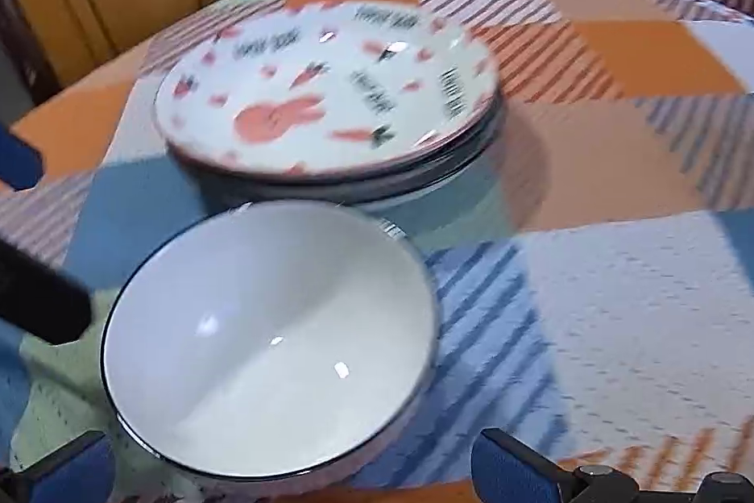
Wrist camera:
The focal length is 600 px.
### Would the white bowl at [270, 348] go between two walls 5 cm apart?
No

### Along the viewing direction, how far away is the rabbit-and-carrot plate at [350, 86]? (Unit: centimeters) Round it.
35 cm

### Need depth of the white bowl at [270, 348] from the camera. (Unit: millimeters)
252 mm

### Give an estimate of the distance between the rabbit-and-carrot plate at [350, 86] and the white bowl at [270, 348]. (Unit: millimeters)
189 mm

